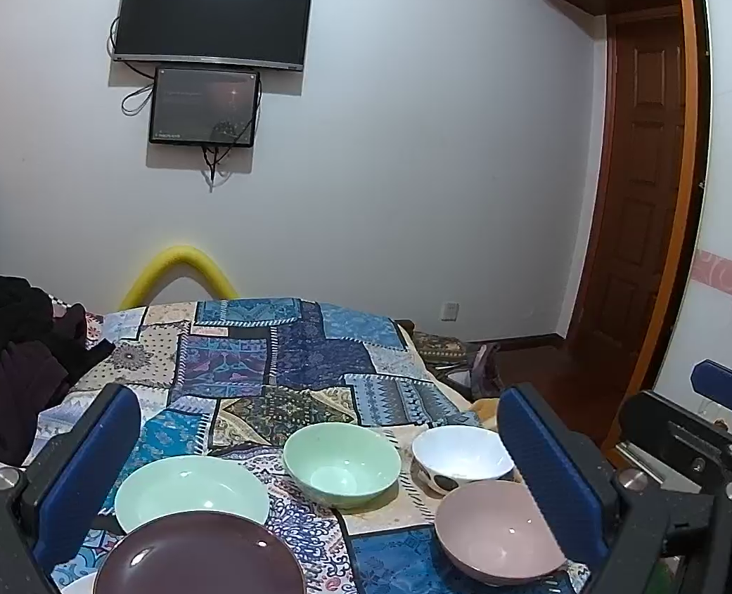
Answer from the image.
sensor-to-spot at (127, 209) distance: 1.44 meters
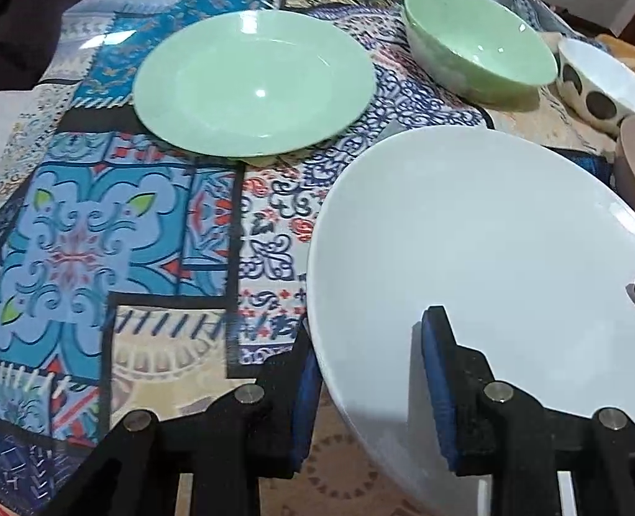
sensor-to-spot at (249, 227) distance: 0.21 meters
